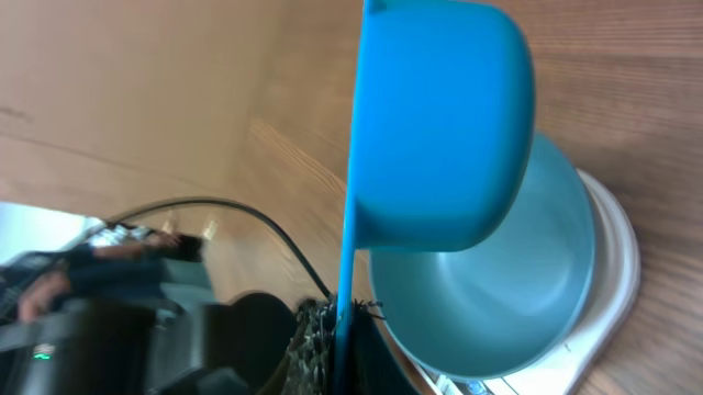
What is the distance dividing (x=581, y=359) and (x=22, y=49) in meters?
1.029

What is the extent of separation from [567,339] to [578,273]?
0.048m

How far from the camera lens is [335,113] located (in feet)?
1.904

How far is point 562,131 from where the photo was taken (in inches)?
11.39

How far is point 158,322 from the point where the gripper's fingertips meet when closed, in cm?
18.3

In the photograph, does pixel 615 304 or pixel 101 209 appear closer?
pixel 615 304

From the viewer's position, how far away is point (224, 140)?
0.958 m

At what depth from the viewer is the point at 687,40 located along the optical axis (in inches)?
9.42

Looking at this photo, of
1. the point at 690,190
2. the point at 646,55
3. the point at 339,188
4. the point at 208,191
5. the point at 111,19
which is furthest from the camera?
the point at 208,191

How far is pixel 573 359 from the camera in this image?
0.231 m

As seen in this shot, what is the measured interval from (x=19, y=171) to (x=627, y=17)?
3.592 ft

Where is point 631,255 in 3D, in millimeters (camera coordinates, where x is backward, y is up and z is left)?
(-221, -37, -177)

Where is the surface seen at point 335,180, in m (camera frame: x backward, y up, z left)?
(-0.534, 0.023, 0.019)

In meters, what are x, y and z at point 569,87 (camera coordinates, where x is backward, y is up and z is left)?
(-0.293, 0.090, -0.183)

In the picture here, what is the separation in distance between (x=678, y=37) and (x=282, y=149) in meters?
0.585

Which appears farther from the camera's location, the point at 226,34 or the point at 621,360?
the point at 226,34

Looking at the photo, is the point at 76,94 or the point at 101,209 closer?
the point at 76,94

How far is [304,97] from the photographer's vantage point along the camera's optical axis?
0.686 meters

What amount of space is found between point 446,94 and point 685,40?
269 mm

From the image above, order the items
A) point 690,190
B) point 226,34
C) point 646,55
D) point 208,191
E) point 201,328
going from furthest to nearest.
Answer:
point 208,191 → point 226,34 → point 646,55 → point 690,190 → point 201,328

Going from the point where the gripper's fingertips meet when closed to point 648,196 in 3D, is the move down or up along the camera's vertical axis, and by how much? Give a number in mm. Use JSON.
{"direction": "up", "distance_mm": 34}

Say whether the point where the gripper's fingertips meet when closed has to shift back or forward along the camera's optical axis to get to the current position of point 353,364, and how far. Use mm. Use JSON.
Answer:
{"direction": "back", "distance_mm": 24}

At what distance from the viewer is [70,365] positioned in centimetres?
20.1

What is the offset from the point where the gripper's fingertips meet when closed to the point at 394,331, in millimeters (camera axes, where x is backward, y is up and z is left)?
(-158, -62, -33)

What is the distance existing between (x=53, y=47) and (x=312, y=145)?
0.606 meters

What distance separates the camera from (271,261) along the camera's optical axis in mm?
635

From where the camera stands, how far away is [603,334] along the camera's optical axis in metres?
0.223
